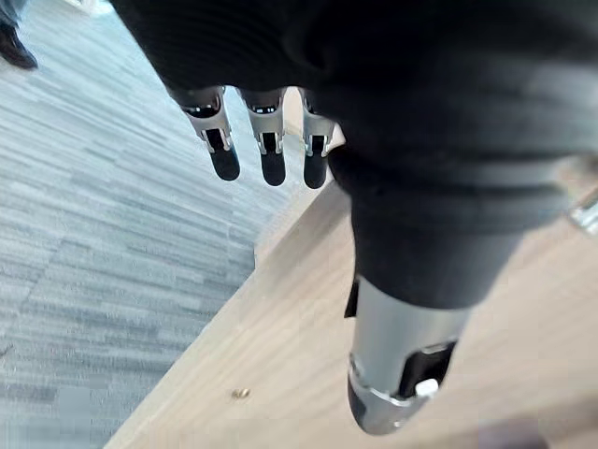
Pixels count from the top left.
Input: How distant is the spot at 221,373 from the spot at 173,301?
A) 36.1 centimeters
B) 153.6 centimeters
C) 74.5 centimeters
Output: C) 74.5 centimeters
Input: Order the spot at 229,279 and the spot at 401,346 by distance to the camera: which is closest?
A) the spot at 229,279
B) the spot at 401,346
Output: B) the spot at 401,346
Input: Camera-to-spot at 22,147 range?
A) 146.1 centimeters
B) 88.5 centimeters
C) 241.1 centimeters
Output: B) 88.5 centimeters
